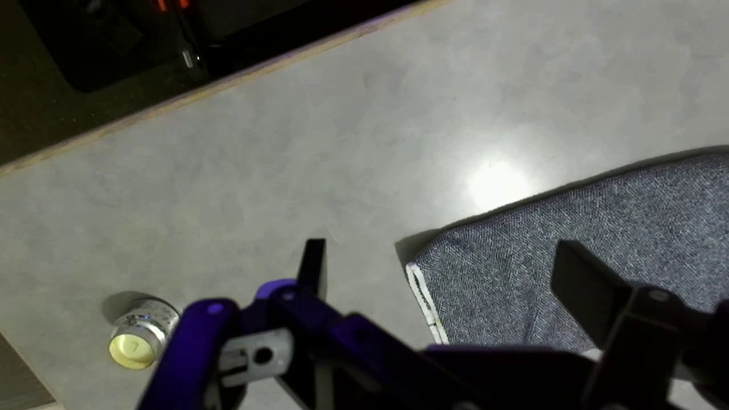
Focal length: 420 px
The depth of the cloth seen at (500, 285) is 529 mm.
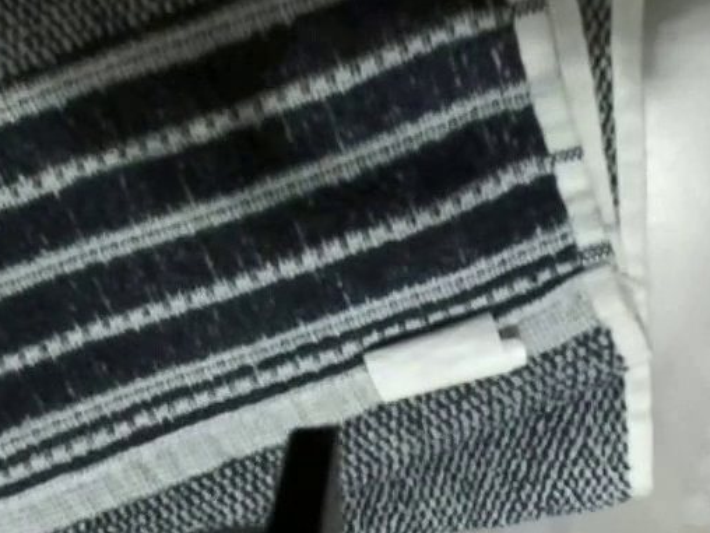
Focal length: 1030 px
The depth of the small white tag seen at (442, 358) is 258 mm.
